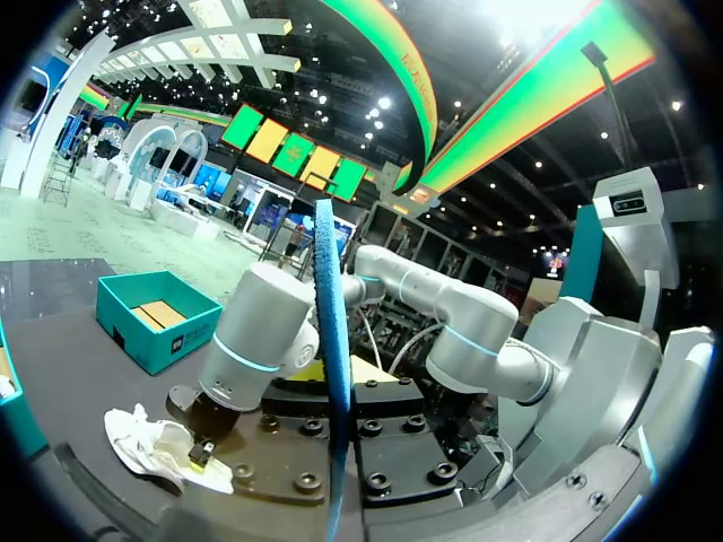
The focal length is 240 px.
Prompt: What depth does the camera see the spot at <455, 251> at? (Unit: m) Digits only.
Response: 2.38

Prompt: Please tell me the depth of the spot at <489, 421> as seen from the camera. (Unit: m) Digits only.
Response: 1.54

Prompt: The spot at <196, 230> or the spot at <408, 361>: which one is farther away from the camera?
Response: spot at <196, 230>

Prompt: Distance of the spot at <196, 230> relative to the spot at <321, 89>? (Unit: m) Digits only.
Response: 4.72

